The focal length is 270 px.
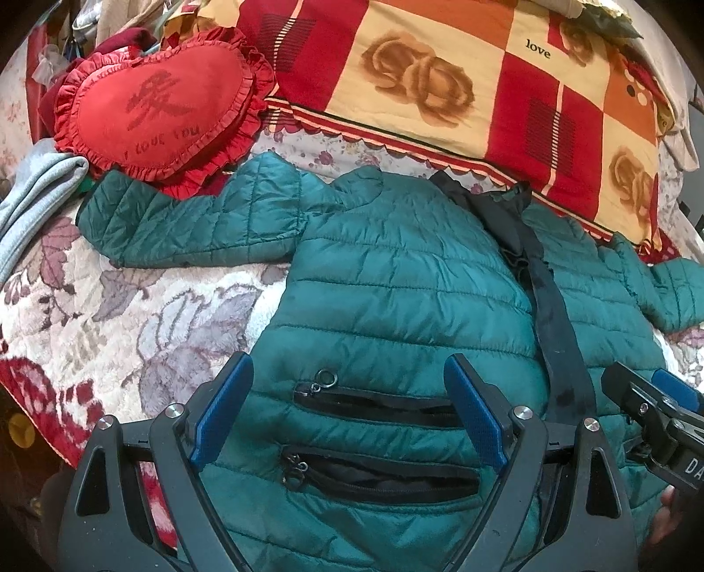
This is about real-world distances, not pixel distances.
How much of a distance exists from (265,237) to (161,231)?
0.184 m

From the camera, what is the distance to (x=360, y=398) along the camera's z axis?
14.9 centimetres

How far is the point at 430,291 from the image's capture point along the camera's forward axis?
0.656ft

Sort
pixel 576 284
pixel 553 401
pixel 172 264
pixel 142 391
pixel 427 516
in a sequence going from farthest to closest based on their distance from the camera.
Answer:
1. pixel 172 264
2. pixel 576 284
3. pixel 142 391
4. pixel 553 401
5. pixel 427 516

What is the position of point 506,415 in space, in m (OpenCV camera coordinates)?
(0.050, 0.040, 0.068)

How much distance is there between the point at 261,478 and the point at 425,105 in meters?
0.504

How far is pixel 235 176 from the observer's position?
31.2cm

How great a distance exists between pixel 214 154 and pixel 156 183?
11.3cm

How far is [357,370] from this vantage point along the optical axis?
6.37 inches

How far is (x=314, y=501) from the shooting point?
0.111 metres

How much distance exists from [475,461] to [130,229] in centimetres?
46.9

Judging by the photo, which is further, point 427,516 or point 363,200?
point 363,200

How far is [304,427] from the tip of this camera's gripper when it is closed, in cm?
5.2

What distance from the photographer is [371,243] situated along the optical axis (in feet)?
0.783

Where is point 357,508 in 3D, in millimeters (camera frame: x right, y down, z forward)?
(5, 113, 106)

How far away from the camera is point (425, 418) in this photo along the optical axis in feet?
0.460

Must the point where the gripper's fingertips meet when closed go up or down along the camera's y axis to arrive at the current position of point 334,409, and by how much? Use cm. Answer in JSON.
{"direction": "down", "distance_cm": 3.5}

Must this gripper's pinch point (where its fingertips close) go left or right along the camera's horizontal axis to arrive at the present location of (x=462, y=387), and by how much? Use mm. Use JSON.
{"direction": "right", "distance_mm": 44}

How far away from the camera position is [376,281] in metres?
0.208

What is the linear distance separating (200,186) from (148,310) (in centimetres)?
26.0

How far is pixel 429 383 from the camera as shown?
0.154 m

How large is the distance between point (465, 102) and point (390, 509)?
0.519 meters

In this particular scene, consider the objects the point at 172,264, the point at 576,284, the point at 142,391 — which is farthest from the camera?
the point at 172,264

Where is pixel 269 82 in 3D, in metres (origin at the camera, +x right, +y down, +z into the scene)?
(-0.148, -0.390, 0.388)

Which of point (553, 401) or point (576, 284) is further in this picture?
point (576, 284)

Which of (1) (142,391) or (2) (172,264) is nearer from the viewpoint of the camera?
(1) (142,391)

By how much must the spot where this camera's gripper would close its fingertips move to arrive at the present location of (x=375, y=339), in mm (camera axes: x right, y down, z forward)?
(18, -2, 45)
